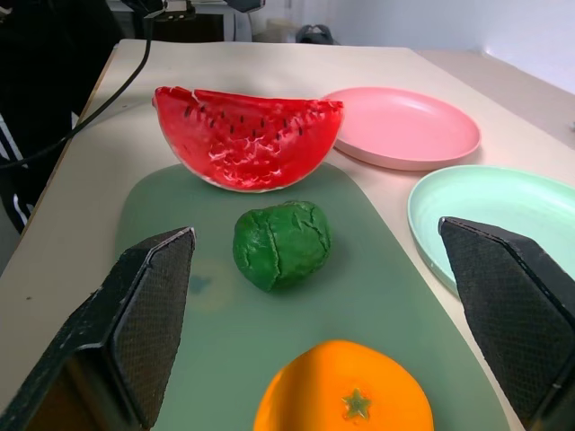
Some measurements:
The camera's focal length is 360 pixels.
### From the camera's point of view, which is nearer: the orange fruit located at (346, 395) or the point at (489, 158)? Answer in a sentence.
The nearer one is the orange fruit located at (346, 395).

### Pick the nearer of the point at (537, 356) and the point at (362, 102). Answer in a sentence.
The point at (537, 356) is the nearer one.

### Given the point at (245, 299) and the point at (558, 216), return the one farther from the camera. Answer in a sentence.
The point at (558, 216) lies farther out.

